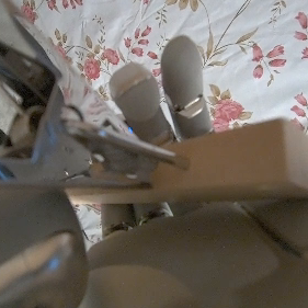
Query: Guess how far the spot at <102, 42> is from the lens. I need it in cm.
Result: Roughly 56.7 centimeters
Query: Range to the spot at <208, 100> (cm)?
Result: Roughly 53.7 centimeters
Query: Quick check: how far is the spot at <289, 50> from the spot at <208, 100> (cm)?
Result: Roughly 15.6 centimeters
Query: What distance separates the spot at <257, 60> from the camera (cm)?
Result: Roughly 47.5 centimeters
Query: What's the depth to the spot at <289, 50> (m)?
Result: Roughly 0.452 meters
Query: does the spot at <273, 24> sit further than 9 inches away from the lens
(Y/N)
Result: Y
